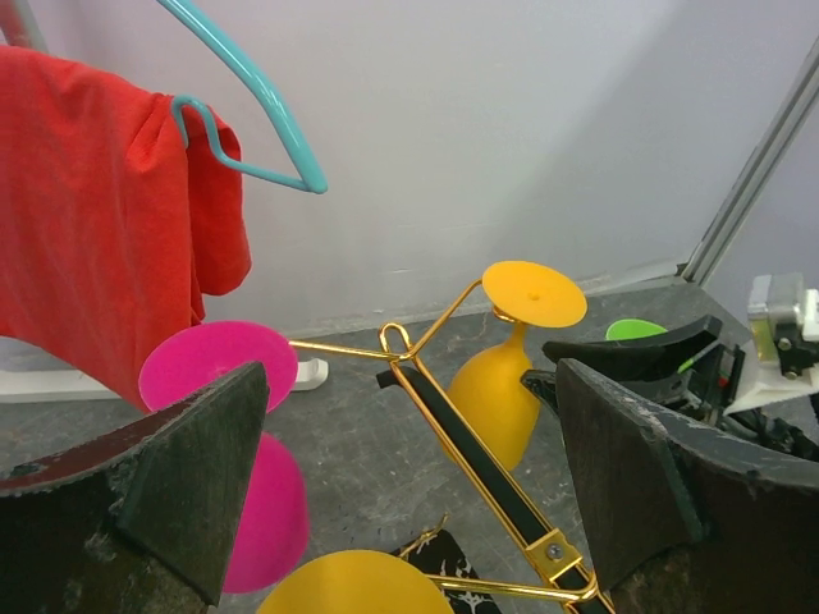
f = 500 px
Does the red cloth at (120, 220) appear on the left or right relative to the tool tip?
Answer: My answer: left.
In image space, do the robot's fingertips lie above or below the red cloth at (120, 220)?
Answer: In the image, the robot's fingertips are below the red cloth at (120, 220).
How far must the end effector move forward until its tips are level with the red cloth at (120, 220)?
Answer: That'd be 12.0 cm.
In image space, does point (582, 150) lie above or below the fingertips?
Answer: Point (582, 150) appears above the fingertips in the picture.
